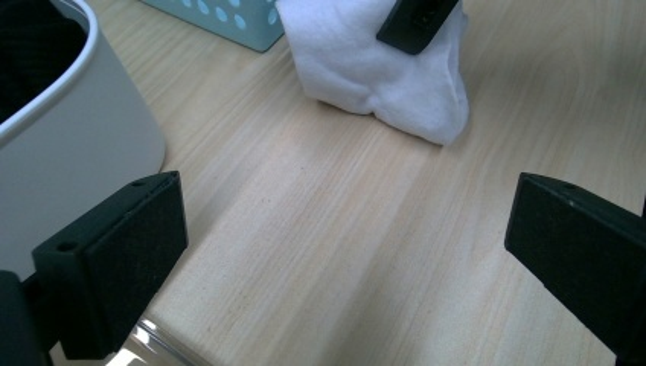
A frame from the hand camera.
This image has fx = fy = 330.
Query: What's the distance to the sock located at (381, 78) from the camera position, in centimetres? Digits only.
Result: 17.4
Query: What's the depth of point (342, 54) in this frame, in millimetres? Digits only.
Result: 164
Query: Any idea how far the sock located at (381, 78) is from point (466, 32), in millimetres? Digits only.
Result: 106
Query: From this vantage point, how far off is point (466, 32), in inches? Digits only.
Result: 9.2
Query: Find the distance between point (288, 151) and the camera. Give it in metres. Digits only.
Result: 0.187
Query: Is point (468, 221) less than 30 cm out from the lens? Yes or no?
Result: Yes.
